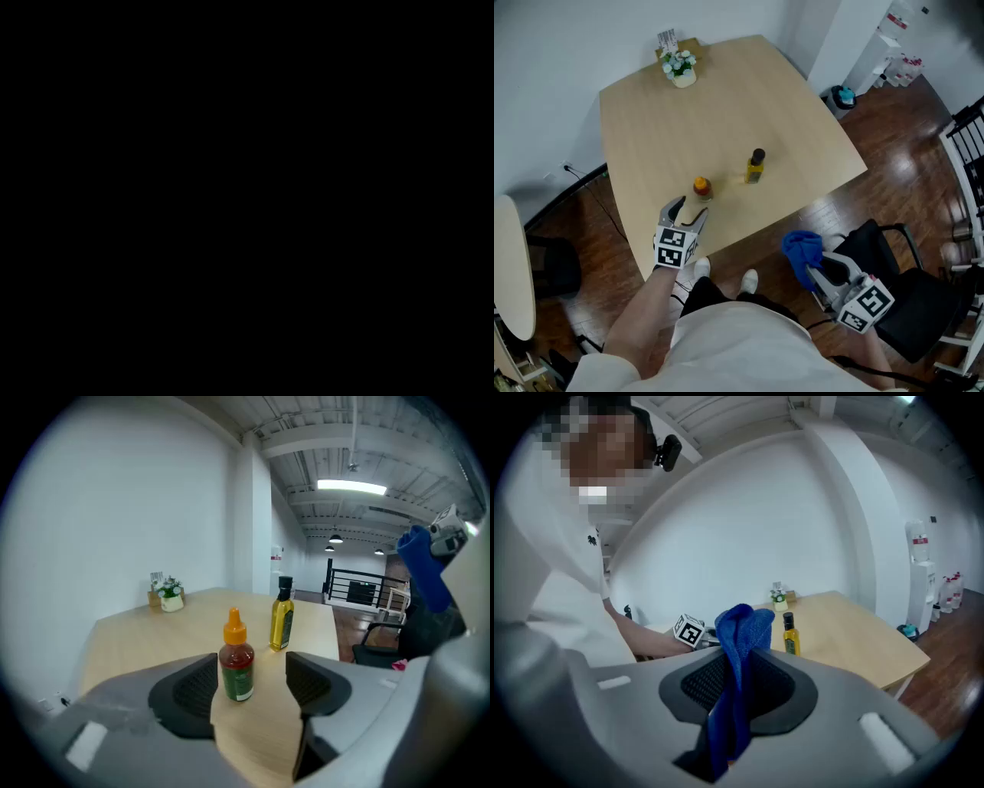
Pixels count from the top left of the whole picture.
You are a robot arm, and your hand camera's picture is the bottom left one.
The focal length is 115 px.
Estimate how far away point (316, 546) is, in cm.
440.1
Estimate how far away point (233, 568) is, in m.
1.345
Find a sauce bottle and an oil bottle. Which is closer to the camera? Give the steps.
Sauce bottle: at (237, 658), depth ≈ 14.4 cm
Oil bottle: at (281, 615), depth ≈ 27.0 cm
Comparison: 14.4 < 27.0
Answer: sauce bottle
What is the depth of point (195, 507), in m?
0.780
